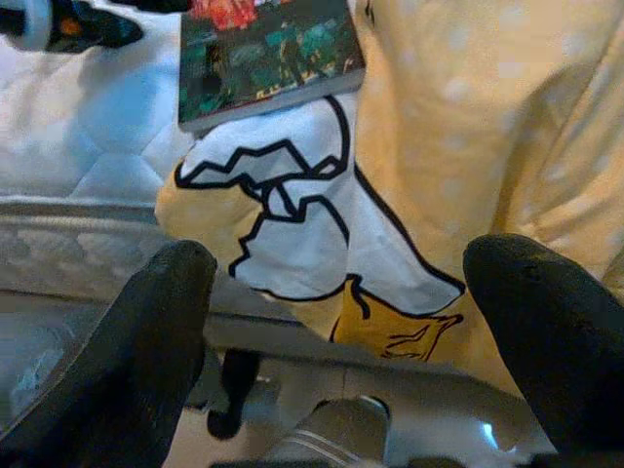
Between the spot at pixel <278, 23> and the spot at pixel <201, 270>, which is nearer the lens? Answer: the spot at pixel <201, 270>
How far off is the spot at pixel <278, 23> from the spot at pixel <392, 301> in inches? Answer: 9.5 inches
How far does the spot at pixel <189, 20> lie from the point of view of this shot in inches? Answer: 13.8 inches
